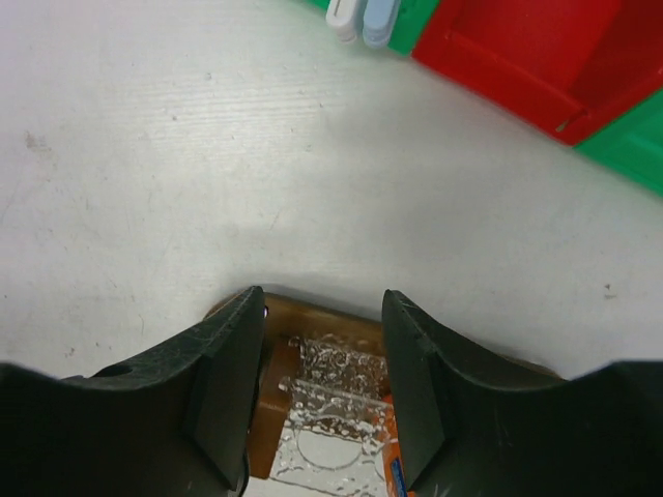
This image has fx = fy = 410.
Determine whether the spot at [438, 150] is located at a distance greater than 0.38 m from the camera. Return JSON.
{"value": false}
distance camera the spot at [345, 276]
Measure in meters. Return JSON.
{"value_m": 0.320}
What depth does the camera see the spot at [341, 262] at (meters)? Return JSON.
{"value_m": 0.317}
